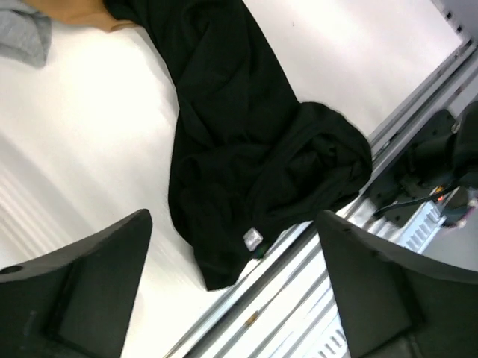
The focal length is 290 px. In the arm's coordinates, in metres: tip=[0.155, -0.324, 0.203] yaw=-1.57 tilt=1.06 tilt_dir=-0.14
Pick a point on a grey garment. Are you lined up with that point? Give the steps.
Grey garment: pixel (25, 29)
Spot straight below the gripper: (200, 226)
Offset right in the picture ≈ -0.180 m
Offset up in the picture ≈ 0.190 m
Picture right, in the arm's axes = (cos(yaw), sin(yaw)) = (cos(-1.57), sin(-1.57)) = (0.001, -1.000)
Picture up, in the arm's axes = (-sin(yaw), cos(yaw)) = (1.000, 0.001)
Move = offset right × picture right + offset up × picture up = -0.180 × (0.001, -1.000) + 0.190 × (1.000, 0.001) = (0.190, 0.180) m
Goal = tip + move = (0.155, -0.324) + (0.190, 0.180) = (0.345, -0.144) m
Length of the move = √(0.190² + 0.180²) = 0.262 m
Lined up (within 0.02 m)? 0.262 ≥ 0.02, so no
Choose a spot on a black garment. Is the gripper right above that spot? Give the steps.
Black garment: pixel (263, 159)
Spot straight below the gripper: (200, 226)
Offset right in the picture ≈ 0.068 m
Offset up in the picture ≈ 0.075 m
Picture right, in the arm's axes = (cos(yaw), sin(yaw)) = (cos(-1.57), sin(-1.57)) = (0.001, -1.000)
Picture up, in the arm's axes = (-sin(yaw), cos(yaw)) = (1.000, 0.001)
Move = offset right × picture right + offset up × picture up = 0.068 × (0.001, -1.000) + 0.075 × (1.000, 0.001) = (0.075, -0.068) m
Goal = tip + move = (0.155, -0.324) + (0.075, -0.068) = (0.230, -0.392) m
Length of the move = √(0.075² + (-0.068)²) = 0.101 m
Lined up (within 0.02 m)? 0.101 ≥ 0.02, so no
